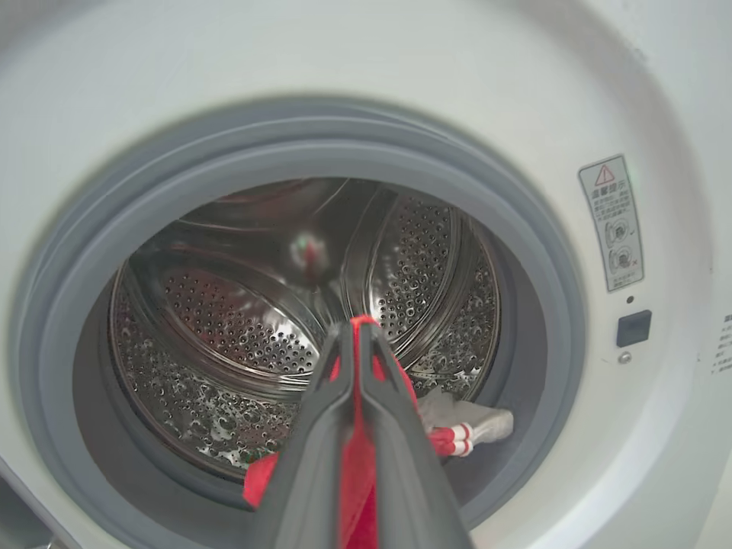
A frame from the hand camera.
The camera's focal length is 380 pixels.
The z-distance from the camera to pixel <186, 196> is 145 mm.
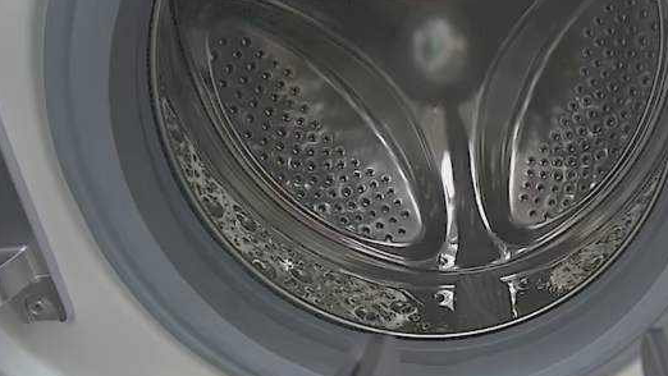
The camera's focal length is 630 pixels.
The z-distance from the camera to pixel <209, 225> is 378 mm.
